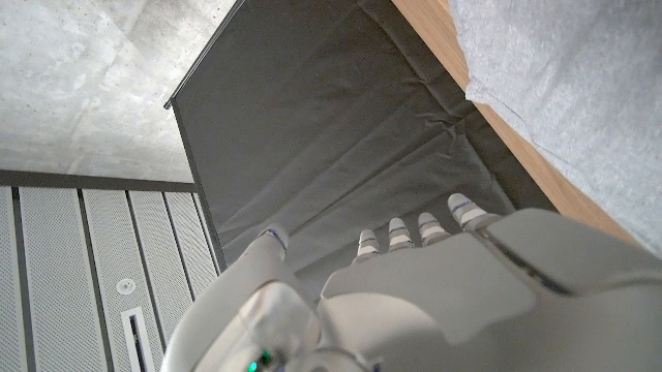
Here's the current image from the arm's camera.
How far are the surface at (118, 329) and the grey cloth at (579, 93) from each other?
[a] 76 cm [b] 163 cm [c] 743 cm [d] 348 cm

b

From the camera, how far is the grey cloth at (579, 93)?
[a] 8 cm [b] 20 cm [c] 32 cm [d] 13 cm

b

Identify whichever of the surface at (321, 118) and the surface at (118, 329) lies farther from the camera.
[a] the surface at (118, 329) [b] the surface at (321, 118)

a

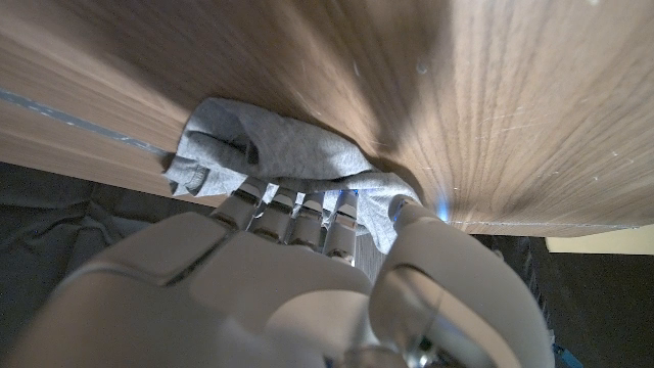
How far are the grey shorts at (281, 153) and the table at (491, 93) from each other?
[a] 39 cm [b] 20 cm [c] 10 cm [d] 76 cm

c

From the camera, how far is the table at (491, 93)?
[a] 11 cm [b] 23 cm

a

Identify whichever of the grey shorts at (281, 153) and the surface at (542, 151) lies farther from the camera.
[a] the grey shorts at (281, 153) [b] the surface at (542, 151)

b

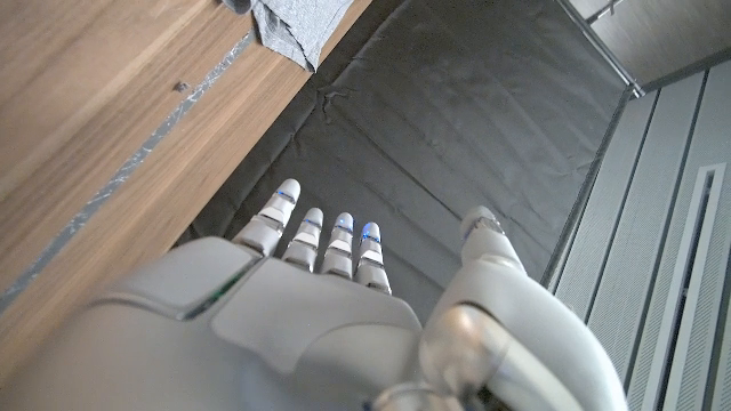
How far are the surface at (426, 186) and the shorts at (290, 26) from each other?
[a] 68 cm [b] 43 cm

b

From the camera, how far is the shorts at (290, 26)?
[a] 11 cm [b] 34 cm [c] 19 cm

b

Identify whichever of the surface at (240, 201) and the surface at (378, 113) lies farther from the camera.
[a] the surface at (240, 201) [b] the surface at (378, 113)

b

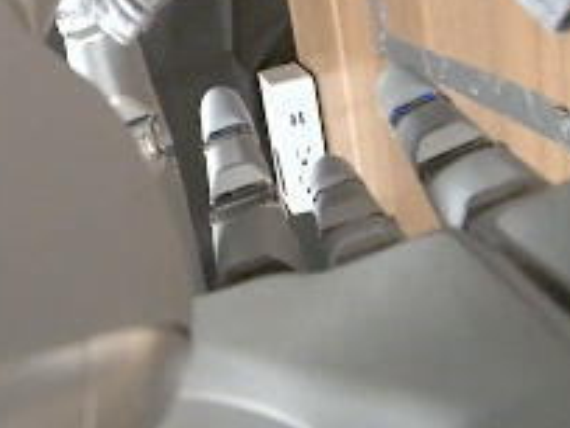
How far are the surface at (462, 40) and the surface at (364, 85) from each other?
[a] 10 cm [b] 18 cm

b

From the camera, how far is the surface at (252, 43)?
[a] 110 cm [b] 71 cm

b

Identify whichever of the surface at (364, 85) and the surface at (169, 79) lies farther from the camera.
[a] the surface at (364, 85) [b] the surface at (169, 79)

b

